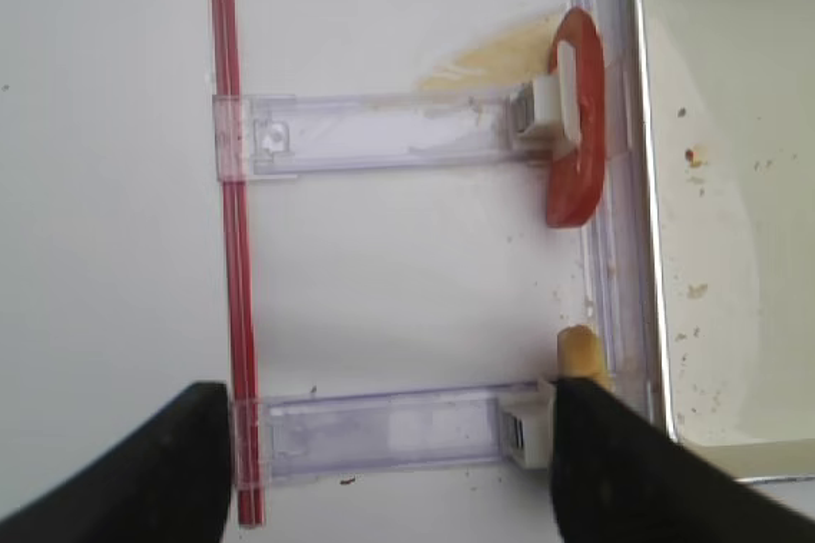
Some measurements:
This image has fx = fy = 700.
Figure out the distance from the fingertips to the red tomato slice.
Approximately 7.4 in.

